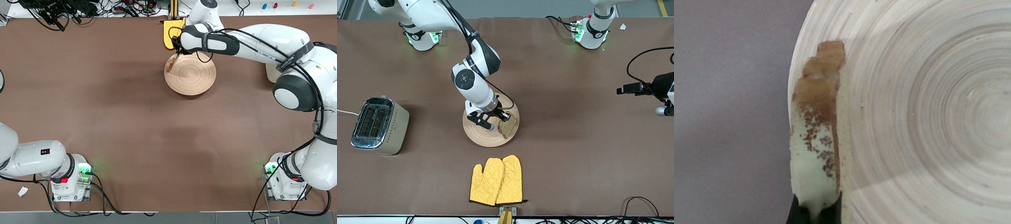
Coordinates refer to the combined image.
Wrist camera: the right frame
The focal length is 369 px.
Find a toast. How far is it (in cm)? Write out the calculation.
Position in the image: (817, 133)
Edge pixels: (790, 128), (836, 130)
Size in pixels = √((836 - 790)² + (130 - 128)²) = 46 px
Physical size ≈ 1.7 cm
Depth = focal length × physical size / size in pixels = 369 × 1.7 / 46 = 13.6 cm
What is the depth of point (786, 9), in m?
0.30
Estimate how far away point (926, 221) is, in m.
0.28
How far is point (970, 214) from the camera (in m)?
0.28
